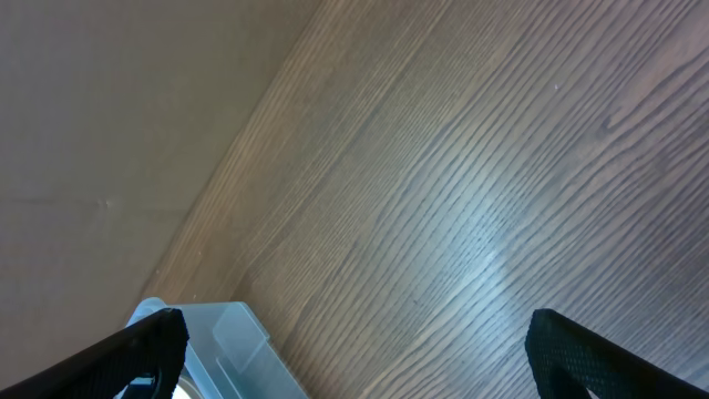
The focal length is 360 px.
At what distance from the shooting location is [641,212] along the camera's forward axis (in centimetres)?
29.9

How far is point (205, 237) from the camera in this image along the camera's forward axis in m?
0.548

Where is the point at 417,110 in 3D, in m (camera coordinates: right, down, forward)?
(0.074, -0.098, 0.403)

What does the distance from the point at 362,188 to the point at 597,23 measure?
278mm

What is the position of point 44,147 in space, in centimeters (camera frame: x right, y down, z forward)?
(-32.8, -5.4, 38.1)

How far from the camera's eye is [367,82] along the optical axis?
17.18 inches

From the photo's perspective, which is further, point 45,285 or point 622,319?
point 45,285

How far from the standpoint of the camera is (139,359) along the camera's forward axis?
7.6cm

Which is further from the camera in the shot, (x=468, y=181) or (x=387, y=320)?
(x=387, y=320)

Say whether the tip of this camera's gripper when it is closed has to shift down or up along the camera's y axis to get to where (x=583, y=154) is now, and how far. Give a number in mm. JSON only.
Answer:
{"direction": "up", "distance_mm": 74}

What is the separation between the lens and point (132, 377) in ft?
0.244

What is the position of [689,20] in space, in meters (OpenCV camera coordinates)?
(0.279, -0.147, 0.296)

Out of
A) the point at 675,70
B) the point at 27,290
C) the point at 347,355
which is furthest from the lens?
the point at 27,290

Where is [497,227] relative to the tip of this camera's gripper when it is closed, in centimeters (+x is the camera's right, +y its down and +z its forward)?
(14.4, -0.6, 25.7)

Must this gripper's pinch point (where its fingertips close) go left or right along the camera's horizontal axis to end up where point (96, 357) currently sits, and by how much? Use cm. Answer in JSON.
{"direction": "left", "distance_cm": 4.7}

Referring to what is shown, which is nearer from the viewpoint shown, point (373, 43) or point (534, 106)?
point (534, 106)

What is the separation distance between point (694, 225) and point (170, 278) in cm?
64.8

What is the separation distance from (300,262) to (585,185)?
32.2cm

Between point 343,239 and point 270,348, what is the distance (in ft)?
0.585

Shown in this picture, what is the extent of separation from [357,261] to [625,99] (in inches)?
11.96

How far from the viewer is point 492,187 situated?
35.8 centimetres

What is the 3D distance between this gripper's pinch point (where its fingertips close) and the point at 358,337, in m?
0.342

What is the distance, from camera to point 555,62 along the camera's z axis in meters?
0.340

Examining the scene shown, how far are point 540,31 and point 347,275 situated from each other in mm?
327

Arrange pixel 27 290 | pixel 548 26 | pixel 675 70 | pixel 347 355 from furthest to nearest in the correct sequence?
pixel 27 290, pixel 347 355, pixel 548 26, pixel 675 70

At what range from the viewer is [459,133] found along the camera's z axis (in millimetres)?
379

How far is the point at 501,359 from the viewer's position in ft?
1.117
